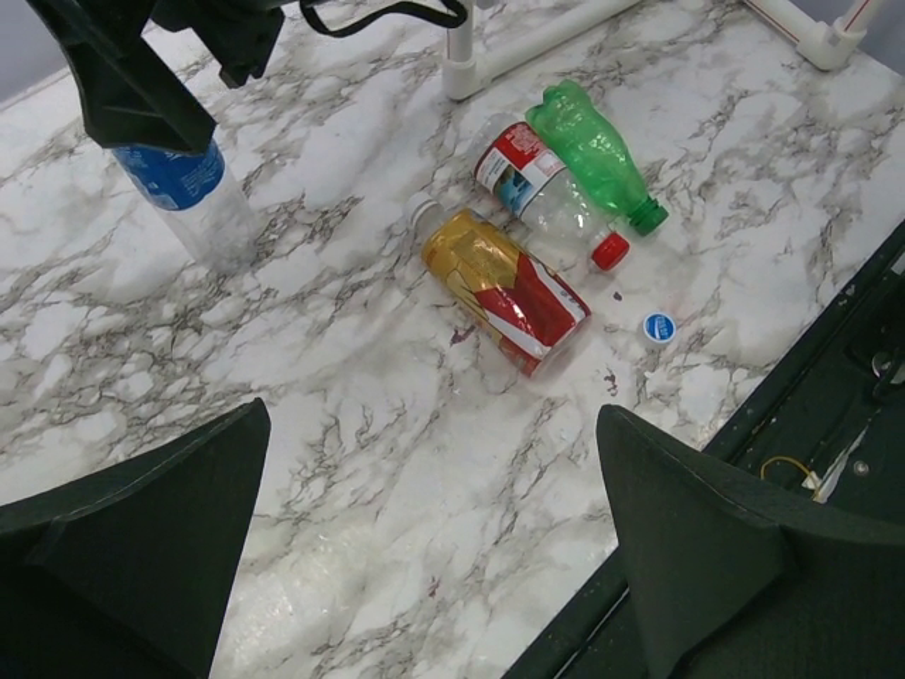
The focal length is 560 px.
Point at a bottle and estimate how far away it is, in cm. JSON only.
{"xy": [567, 120], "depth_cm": 50.4}
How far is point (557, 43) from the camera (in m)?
0.606
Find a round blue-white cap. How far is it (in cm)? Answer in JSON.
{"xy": [658, 326], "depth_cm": 48.7}
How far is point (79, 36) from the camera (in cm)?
22.2
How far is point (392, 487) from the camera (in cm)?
43.4
